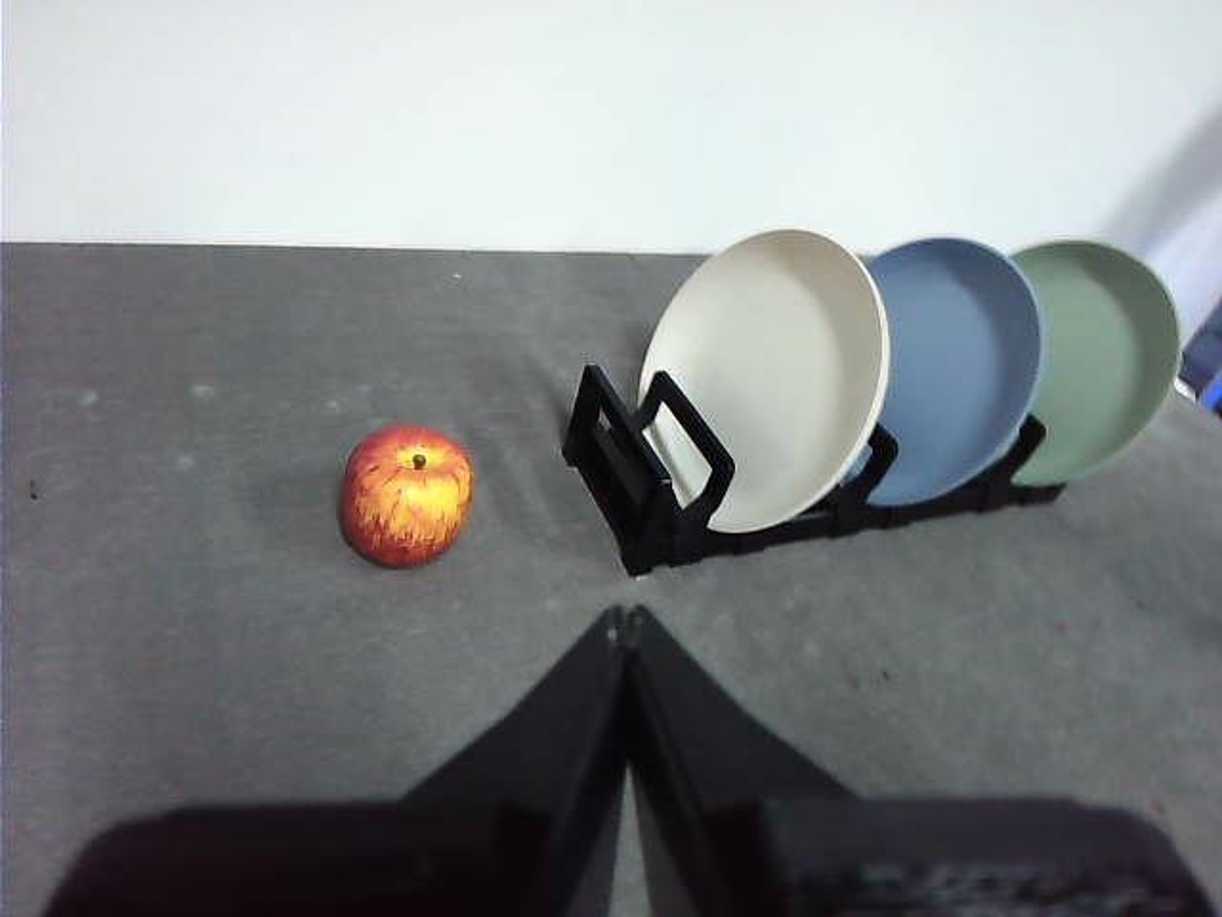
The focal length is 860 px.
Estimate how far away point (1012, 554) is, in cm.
64.6
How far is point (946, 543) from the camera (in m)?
0.638
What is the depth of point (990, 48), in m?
0.897
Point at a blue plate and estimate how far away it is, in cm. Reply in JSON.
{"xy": [961, 304], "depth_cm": 62.4}
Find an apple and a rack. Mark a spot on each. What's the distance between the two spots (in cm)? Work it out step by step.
Apple: at (409, 478), depth ≈ 46.3 cm
Rack: at (625, 476), depth ≈ 54.6 cm
Gap in the image plane ≈ 11.5 cm
Depth gap = 54.6 - 46.3 = 8.3 cm
Distance = sqrt(gap in the image plane^2 + depth gap^2) = sqrt(11.5^2 + 8.3^2) = 14.2 cm
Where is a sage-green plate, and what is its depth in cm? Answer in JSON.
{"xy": [1110, 310], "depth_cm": 68.1}
